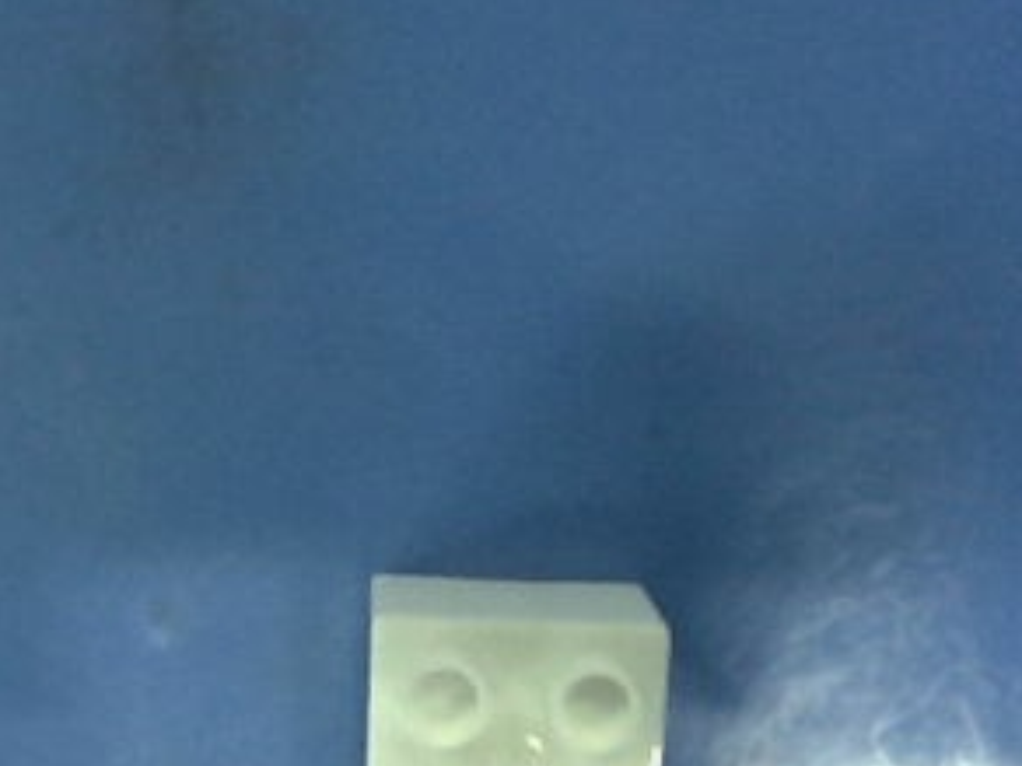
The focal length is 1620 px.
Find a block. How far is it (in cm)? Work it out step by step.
Location: (512, 690)
Edge pixels: (370, 739), (660, 750)
Apparent size = sqrt((660 - 370)^2 + (750 - 739)^2) = 290 px
Real size ≈ 3.5 cm
Distance from the camera = focal length * real size / apparent size = 1620 * 3.5 / 290 = 19.6 cm
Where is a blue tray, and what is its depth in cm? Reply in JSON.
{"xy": [29, 113], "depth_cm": 21.8}
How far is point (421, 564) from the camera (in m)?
0.228
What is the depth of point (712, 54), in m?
0.218
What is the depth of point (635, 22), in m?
0.217
